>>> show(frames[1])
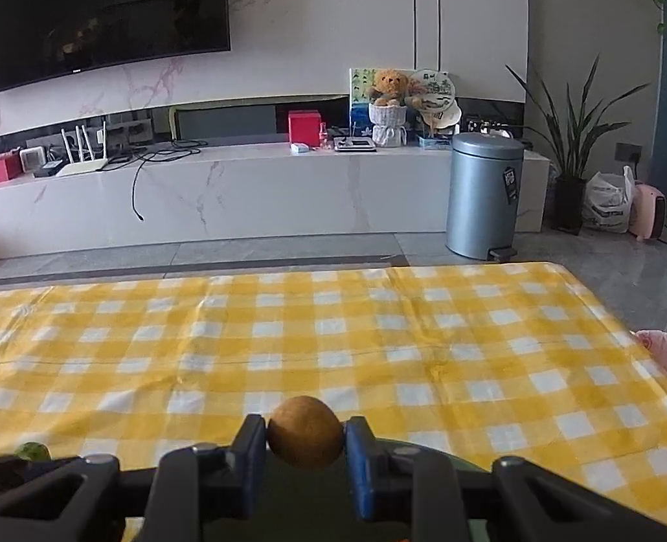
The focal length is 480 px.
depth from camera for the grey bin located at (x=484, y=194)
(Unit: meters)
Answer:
1.50 meters
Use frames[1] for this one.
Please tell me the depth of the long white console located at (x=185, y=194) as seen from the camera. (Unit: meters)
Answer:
1.65 meters
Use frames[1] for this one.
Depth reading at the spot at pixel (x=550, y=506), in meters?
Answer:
0.07 meters
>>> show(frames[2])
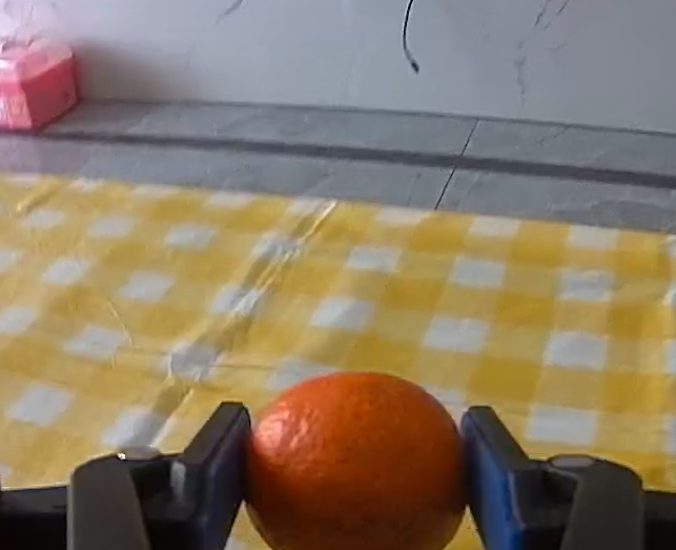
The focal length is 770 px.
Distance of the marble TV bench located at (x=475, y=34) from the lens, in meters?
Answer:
1.54 meters
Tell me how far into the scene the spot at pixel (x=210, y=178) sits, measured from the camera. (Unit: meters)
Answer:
1.51 meters
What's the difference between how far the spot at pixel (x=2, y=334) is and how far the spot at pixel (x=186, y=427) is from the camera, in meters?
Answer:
0.07 meters
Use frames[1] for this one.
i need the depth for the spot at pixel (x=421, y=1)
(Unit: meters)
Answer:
1.66 meters
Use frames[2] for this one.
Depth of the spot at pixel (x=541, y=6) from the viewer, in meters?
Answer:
1.47 meters
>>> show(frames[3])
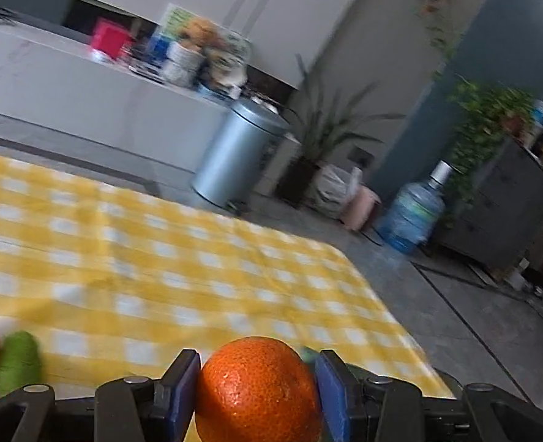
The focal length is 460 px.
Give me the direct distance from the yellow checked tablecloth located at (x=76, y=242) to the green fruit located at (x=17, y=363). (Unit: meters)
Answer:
0.21 meters
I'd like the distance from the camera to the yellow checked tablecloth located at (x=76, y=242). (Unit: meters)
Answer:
0.44 meters
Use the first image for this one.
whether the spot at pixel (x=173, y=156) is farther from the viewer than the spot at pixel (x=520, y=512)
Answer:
yes
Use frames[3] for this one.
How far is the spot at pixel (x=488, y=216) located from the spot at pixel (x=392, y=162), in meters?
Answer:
0.85 meters
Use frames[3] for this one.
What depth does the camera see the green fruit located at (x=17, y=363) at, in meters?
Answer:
0.25 meters
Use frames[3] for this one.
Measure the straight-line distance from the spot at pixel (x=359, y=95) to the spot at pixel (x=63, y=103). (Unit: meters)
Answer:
1.43 meters
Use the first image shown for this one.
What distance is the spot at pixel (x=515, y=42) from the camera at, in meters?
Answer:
1.75 meters
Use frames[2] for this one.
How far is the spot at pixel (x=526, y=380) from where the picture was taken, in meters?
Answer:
0.37 meters
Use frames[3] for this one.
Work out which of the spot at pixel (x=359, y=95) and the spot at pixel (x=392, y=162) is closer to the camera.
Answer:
the spot at pixel (x=359, y=95)
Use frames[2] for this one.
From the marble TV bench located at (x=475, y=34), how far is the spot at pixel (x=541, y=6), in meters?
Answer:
0.15 meters
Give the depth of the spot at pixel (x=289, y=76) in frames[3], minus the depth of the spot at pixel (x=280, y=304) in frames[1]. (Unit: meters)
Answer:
1.62 meters
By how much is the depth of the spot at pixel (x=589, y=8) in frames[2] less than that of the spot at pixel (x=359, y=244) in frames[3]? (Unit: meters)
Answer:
0.86 meters
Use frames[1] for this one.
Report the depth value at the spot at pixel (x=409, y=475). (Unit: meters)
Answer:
0.09 meters
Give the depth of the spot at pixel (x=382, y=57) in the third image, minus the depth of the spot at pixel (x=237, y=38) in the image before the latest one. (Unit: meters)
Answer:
0.55 meters
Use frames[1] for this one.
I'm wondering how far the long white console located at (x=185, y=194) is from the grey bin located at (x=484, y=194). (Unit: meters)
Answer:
1.01 meters
